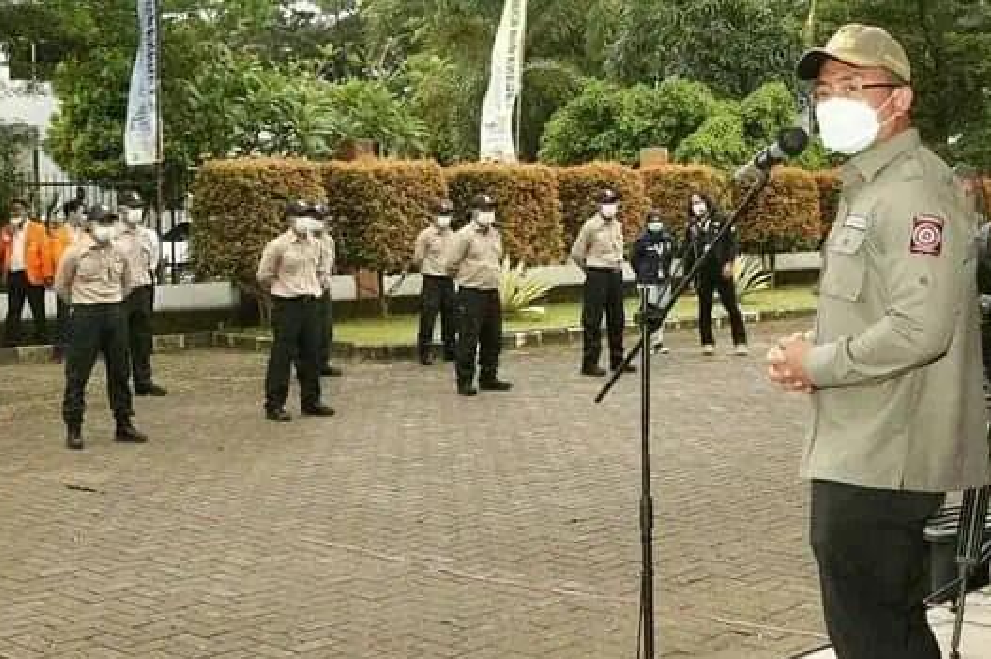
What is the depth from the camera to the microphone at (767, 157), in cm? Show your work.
Opposite edges: (745, 182), (804, 128)
Real size across the line of sight ≈ 20.4 cm
Size in the image = √((804 − 745)² + (182 − 128)²) = 80 px
Focal length ≈ 1600 px
Distance = focal length × real size ÷ size in the image = 1600 × 20.4 ÷ 80 = 408.0 cm
